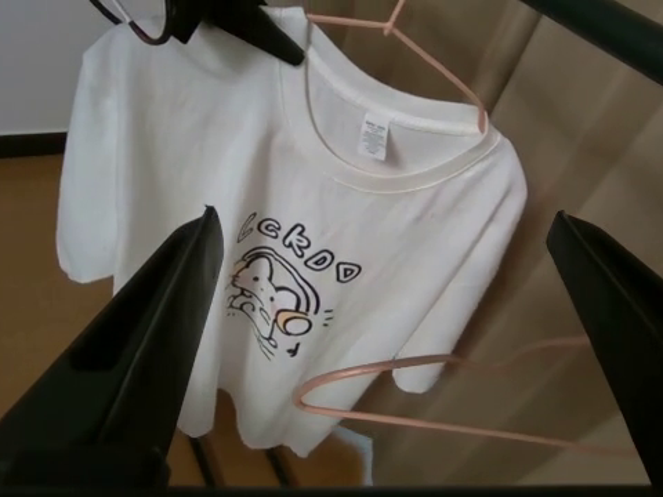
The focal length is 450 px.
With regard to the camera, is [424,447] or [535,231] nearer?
[535,231]

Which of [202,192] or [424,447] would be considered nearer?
[202,192]

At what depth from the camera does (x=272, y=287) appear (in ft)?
1.946

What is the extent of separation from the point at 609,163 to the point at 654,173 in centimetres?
4.9

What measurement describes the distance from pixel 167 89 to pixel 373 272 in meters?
0.314

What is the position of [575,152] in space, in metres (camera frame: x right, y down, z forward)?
(0.316, -0.124, 0.555)

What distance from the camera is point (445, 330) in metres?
0.603

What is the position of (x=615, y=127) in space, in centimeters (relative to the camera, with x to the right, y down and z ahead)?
(33.7, -14.3, 50.4)

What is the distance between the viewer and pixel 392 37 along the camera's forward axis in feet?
2.587

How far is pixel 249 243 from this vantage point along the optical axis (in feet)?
1.804

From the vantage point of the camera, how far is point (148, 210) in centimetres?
48.6

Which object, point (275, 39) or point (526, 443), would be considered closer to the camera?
point (275, 39)

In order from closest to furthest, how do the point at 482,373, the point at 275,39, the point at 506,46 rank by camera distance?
1. the point at 275,39
2. the point at 506,46
3. the point at 482,373

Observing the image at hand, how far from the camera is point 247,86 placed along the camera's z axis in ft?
1.420

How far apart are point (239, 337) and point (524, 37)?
1.896 ft

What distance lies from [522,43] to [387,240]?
1.064 ft

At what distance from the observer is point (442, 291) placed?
57.6 cm

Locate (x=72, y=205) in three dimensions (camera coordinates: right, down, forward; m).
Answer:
(-0.283, -0.047, 0.497)

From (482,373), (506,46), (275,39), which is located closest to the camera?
(275,39)

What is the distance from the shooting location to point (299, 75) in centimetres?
42.0

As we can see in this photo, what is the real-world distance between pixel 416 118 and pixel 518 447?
0.662 meters

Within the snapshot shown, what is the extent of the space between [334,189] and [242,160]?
0.342ft

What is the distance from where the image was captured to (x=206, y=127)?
0.456 m
